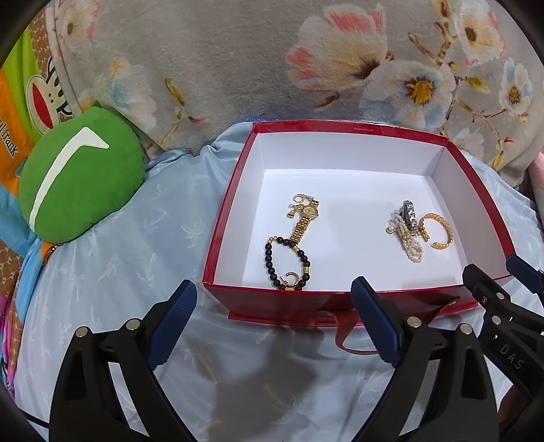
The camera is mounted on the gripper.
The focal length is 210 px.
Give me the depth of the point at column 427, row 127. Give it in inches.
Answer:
13.3 inches.
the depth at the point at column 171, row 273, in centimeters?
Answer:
24.5 centimeters.
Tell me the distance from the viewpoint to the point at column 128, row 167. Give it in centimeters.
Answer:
35.9 centimeters.
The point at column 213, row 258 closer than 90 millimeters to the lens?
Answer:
No.
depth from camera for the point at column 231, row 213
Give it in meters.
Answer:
0.200 meters.
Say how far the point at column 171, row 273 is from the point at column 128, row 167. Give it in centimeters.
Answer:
27.6 centimeters.
